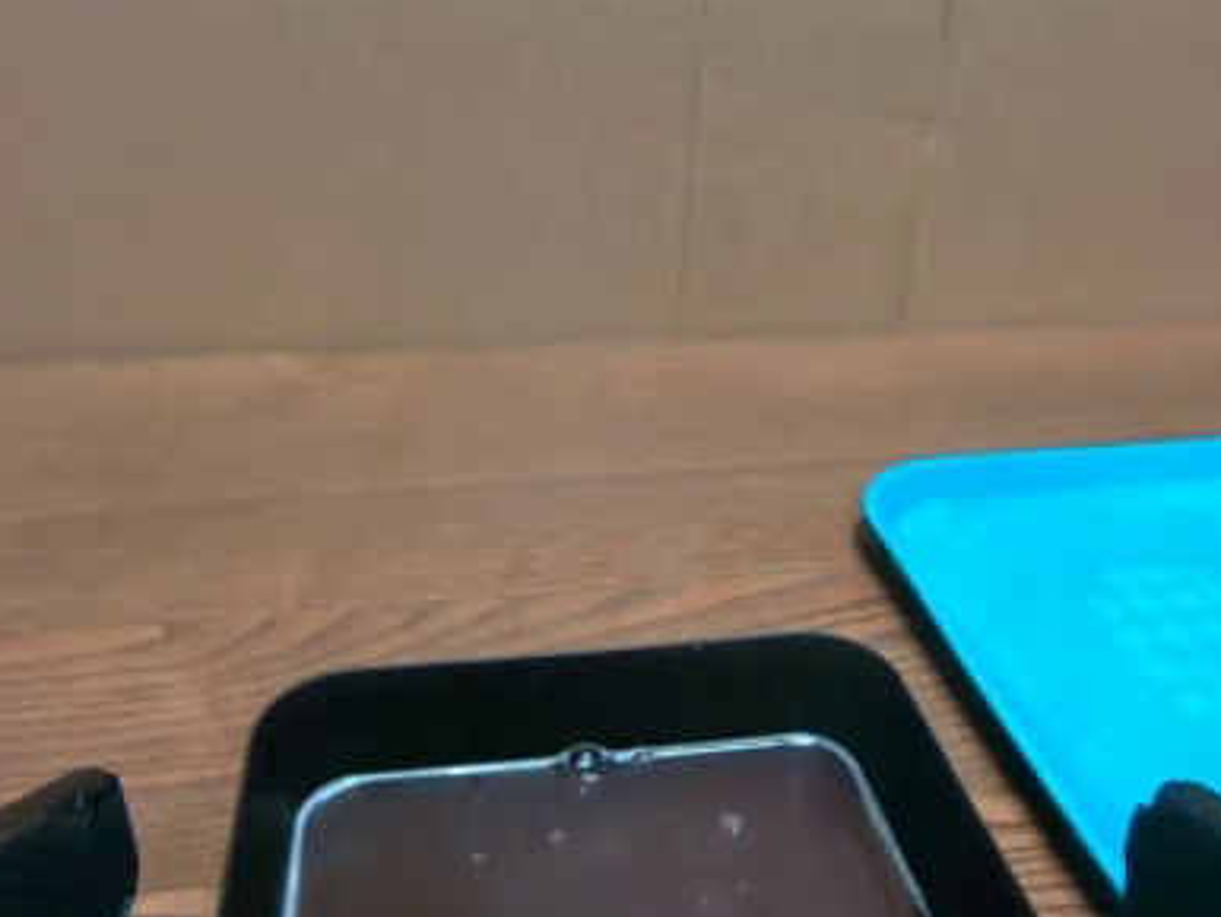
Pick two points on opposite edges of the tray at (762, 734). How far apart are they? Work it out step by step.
Physical size: about 19.7 cm
Opposite edges: (236, 832), (987, 832)
Apparent size = 987 - 236 = 751 px
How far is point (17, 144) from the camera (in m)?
0.527
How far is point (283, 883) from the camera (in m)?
0.279
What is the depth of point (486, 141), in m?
0.568
